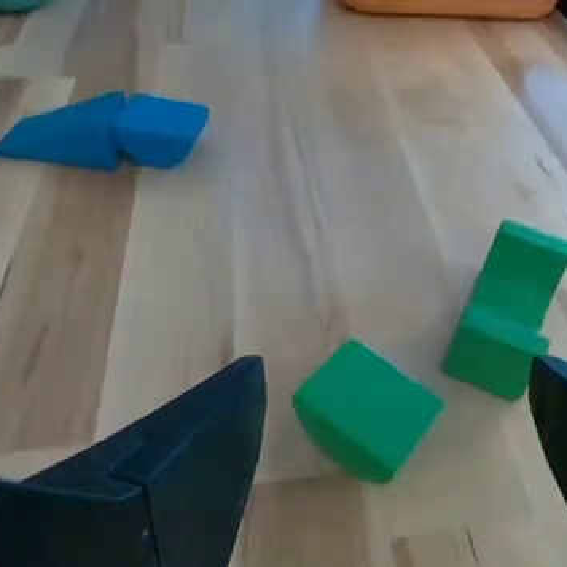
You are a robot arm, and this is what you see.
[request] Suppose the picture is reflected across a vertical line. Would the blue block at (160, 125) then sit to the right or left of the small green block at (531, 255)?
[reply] Right
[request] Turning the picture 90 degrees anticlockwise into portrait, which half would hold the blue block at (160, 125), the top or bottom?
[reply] Bottom
